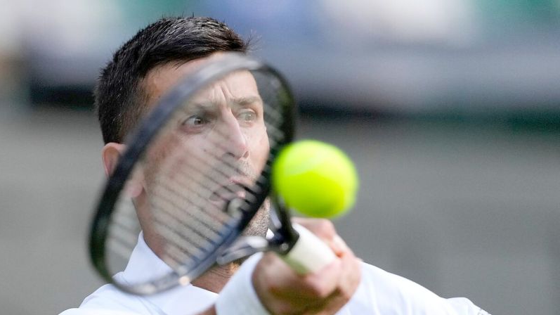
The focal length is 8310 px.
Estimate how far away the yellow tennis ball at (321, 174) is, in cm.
722.4
